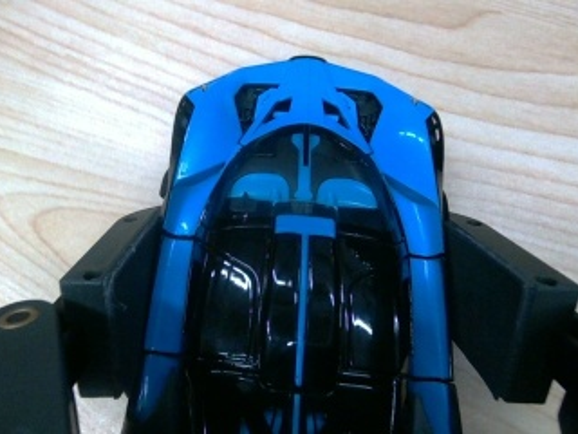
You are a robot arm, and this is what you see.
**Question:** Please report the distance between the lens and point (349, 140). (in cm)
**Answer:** roughly 8.5 cm

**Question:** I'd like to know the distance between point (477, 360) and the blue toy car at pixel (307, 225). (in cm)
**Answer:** roughly 4.1 cm

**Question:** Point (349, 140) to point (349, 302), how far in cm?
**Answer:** roughly 3.4 cm

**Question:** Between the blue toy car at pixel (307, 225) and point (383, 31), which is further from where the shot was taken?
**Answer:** point (383, 31)

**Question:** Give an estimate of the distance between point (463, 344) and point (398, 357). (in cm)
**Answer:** roughly 1.7 cm

